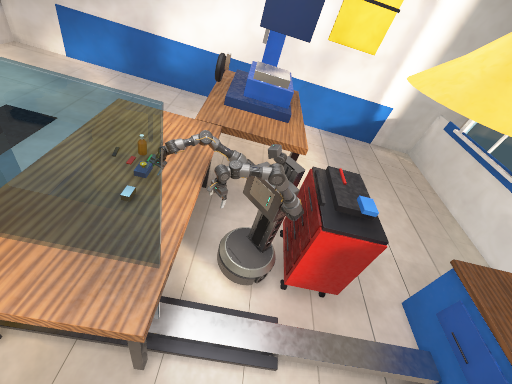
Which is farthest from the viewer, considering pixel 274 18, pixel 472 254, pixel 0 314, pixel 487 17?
pixel 487 17

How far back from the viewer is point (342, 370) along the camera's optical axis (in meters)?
2.023

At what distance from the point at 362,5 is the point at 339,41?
0.566 metres

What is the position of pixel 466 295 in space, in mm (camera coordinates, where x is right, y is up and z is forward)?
(1718, -845, 2026)

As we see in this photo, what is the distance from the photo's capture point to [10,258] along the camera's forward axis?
1.218 meters

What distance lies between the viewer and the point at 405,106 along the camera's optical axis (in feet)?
16.488

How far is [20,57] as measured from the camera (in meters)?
4.337

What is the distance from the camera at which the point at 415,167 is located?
5301 millimetres

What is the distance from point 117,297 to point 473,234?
4810 millimetres

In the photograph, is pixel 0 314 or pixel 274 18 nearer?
pixel 0 314

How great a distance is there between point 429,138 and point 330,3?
3309mm

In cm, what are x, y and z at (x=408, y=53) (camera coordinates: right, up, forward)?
(271.4, 246.5, 441.8)

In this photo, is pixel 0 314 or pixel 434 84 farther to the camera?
pixel 0 314

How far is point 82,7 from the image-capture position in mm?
4299

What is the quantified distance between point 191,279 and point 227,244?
0.444 metres

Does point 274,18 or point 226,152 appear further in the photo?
point 274,18

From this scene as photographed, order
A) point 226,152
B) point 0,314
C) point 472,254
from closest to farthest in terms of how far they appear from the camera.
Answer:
point 0,314 → point 226,152 → point 472,254

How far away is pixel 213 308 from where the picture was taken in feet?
6.774

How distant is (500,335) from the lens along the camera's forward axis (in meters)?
1.715

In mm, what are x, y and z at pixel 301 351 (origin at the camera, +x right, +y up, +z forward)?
(354, -1243, 1934)

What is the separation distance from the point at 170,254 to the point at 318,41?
451.4cm

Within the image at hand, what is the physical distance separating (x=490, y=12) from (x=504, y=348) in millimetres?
5000

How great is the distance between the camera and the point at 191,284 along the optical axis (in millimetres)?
2214
